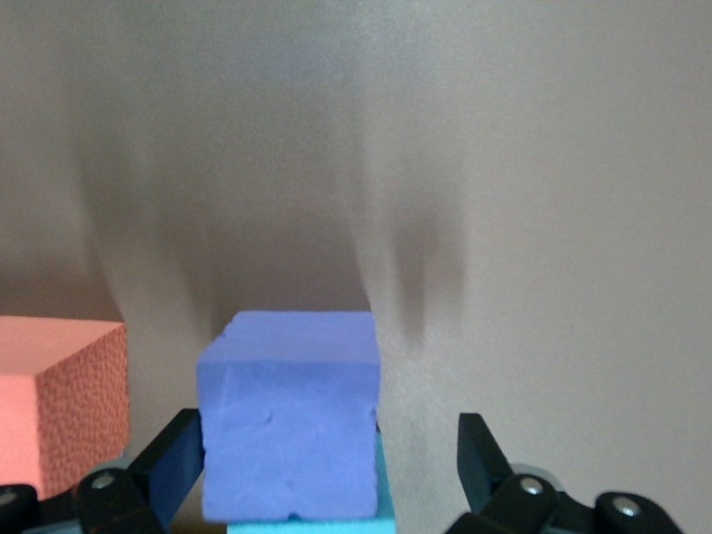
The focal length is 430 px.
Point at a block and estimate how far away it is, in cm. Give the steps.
Pixel: (287, 378)
Endpoints: (201, 418), (375, 413)
Size in pixels = √((375 − 201)² + (418 − 413)²) = 174 px
Physical size ≈ 5.3 cm
Distance = focal length × physical size ÷ size in pixels = 430 × 5.3 ÷ 174 = 13.1 cm
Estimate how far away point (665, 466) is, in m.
0.21
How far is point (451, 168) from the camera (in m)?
0.18
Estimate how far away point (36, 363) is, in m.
0.14
